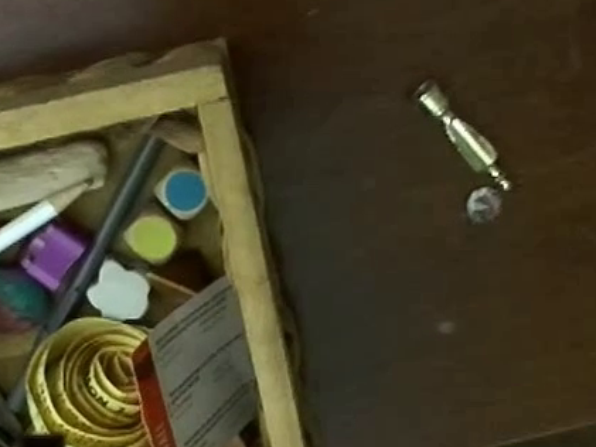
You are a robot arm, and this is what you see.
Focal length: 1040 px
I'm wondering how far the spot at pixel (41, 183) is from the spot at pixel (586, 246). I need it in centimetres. 22.2
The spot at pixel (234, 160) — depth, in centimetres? 31.2
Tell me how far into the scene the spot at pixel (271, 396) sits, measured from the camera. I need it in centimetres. 33.1
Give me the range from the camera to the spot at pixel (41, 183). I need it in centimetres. 40.6
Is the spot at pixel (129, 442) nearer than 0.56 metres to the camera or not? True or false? true
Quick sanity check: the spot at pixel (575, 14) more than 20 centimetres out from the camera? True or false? true
